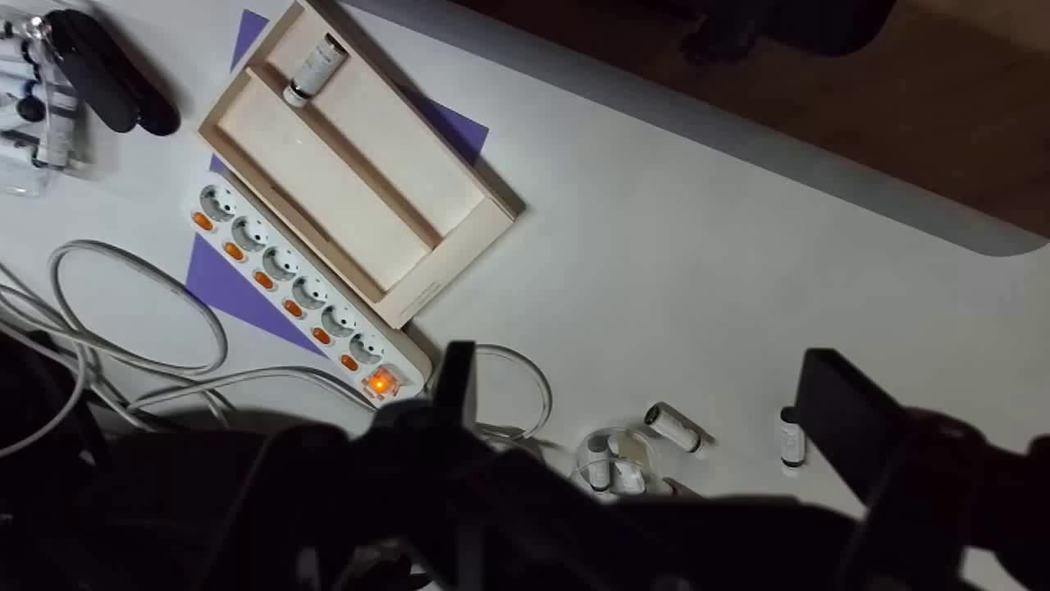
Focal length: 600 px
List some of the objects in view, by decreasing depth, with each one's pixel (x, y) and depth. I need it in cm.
1. white cable: [29, 308], 74.0 cm
2. small white bottle: [597, 463], 69.9 cm
3. purple paper sheet: [211, 277], 69.3 cm
4. clear plastic container: [630, 466], 68.4 cm
5. small white bottle: [665, 424], 66.7 cm
6. white power strip: [381, 360], 66.3 cm
7. clear plastic container: [32, 153], 63.9 cm
8. small white bottle: [57, 144], 62.0 cm
9. small white bottle: [25, 111], 60.6 cm
10. wooden tray: [357, 173], 59.8 cm
11. black handheld tool: [91, 59], 56.5 cm
12. small white bottle: [321, 64], 55.3 cm

